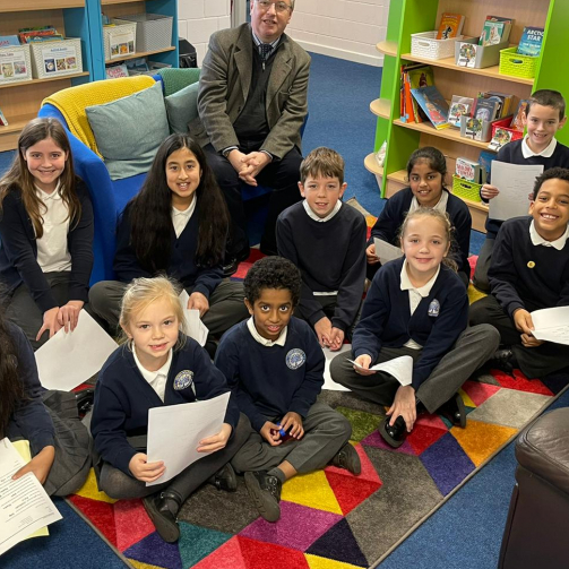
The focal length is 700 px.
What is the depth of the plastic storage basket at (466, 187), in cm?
388.9
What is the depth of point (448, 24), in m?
3.867
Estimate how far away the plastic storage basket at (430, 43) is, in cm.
378.7
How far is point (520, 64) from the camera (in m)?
3.477
